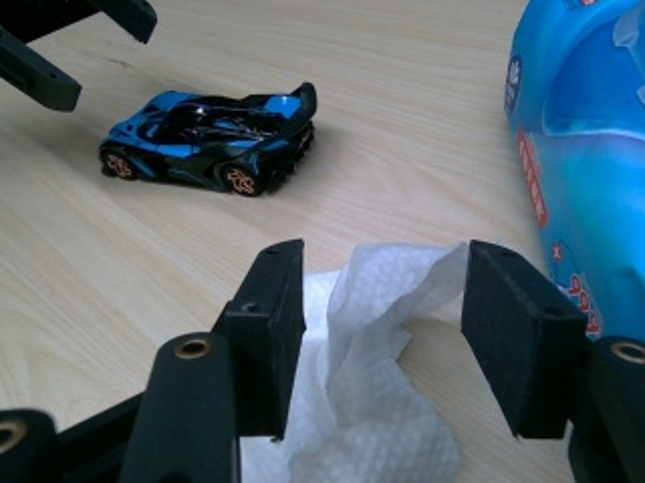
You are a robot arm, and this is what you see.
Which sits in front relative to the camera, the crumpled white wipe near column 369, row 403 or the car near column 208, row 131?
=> The crumpled white wipe is in front.
